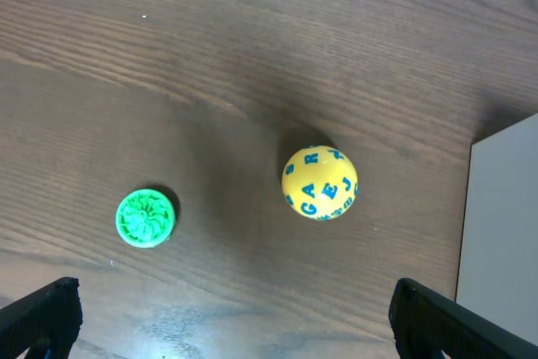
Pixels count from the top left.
In this image, should the gripper shift left or right to widen the gap between itself and the ball?

Left.

Is the green disc to the right of the fingers?

No.

Quick check: if the gripper pushes 8.6cm straight ahead, do the fingertips stop short of the ball?

Yes.

Is 30cm forward too far, in the sense that the gripper's fingertips would go past the green disc?

Yes.

